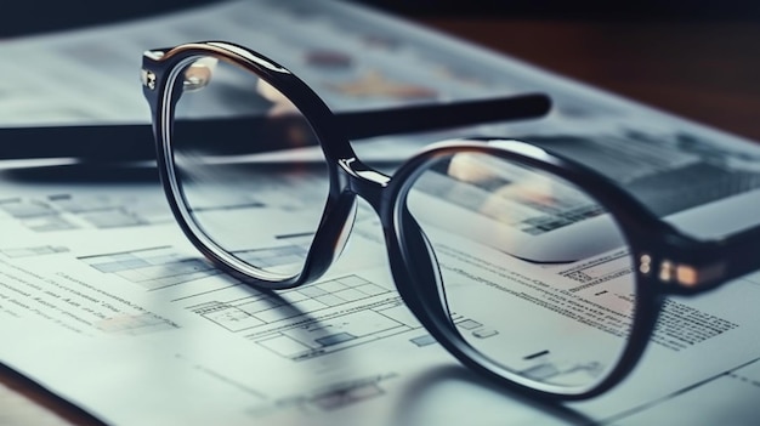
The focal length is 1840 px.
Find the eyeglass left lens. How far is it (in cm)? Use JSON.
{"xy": [244, 168], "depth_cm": 45.3}
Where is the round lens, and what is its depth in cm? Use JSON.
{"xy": [526, 268], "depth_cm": 38.5}
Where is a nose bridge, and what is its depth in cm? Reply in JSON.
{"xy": [364, 181], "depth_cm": 35.8}
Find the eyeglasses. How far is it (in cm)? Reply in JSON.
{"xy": [434, 217], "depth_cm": 40.5}
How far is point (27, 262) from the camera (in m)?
0.378
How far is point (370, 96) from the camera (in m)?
0.527
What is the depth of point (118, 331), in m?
0.346
